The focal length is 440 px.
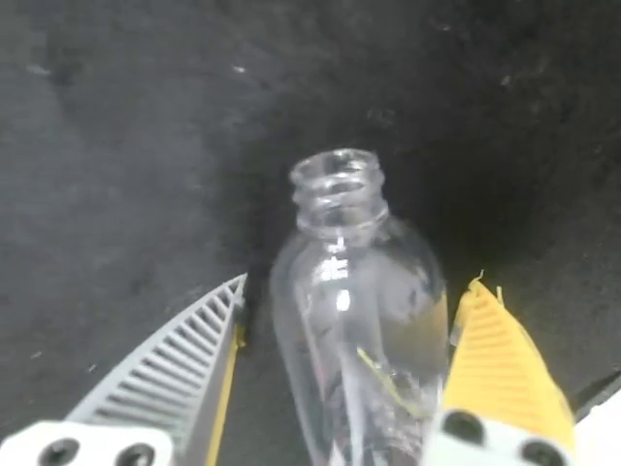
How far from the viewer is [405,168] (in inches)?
4.59

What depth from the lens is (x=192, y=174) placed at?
11.8cm

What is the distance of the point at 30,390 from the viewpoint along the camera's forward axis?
154mm

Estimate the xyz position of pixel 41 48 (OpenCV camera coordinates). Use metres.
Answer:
(-0.061, -0.042, 0.105)

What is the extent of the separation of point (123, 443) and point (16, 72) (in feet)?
0.298

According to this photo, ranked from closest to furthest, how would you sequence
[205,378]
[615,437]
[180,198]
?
[205,378] < [180,198] < [615,437]

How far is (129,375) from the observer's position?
0.089 m

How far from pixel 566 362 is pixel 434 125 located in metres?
0.092

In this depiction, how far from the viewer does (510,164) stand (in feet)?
0.379

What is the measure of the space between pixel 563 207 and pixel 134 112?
0.379 feet

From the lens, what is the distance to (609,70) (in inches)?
4.12

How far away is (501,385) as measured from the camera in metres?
0.089

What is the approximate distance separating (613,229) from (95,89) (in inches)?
5.59

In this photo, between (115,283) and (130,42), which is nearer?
(130,42)

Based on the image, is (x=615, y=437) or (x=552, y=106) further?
(x=615, y=437)

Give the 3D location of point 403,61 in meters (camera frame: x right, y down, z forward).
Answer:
(0.025, -0.039, 0.105)

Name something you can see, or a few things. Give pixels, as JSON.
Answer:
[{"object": "uncapped bottle", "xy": [361, 331]}]

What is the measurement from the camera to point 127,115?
0.367 feet
